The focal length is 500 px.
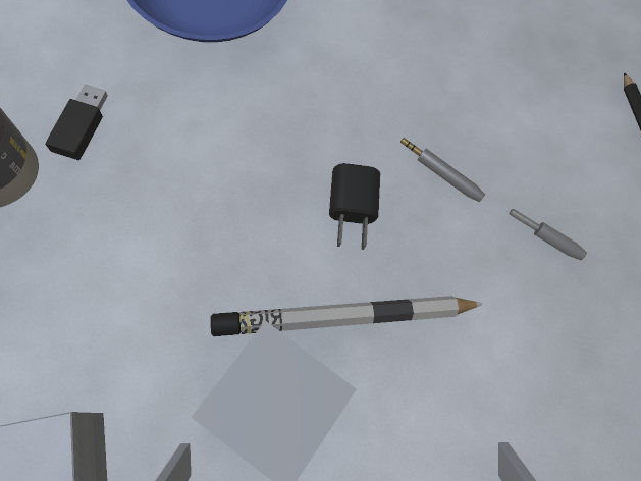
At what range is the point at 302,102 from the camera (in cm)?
29.2

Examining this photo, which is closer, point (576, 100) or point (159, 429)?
point (159, 429)

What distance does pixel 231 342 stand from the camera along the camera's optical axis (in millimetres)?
242

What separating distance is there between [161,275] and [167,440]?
77mm

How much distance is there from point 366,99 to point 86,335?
0.650 ft

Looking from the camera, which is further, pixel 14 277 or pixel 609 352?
pixel 609 352

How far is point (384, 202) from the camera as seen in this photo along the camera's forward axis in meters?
0.28

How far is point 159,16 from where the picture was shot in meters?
0.29

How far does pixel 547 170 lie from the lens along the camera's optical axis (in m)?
0.30

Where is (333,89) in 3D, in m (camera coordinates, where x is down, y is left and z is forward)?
(-0.090, -0.008, 0.298)

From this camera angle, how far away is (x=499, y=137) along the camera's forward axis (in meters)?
0.30

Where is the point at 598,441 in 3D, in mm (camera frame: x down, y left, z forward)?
(99, -137, 248)

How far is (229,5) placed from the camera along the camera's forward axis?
304mm

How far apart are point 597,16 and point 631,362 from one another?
0.766 feet

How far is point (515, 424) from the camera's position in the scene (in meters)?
0.25

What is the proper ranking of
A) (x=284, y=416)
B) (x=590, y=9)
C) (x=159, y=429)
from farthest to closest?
(x=590, y=9) > (x=159, y=429) > (x=284, y=416)
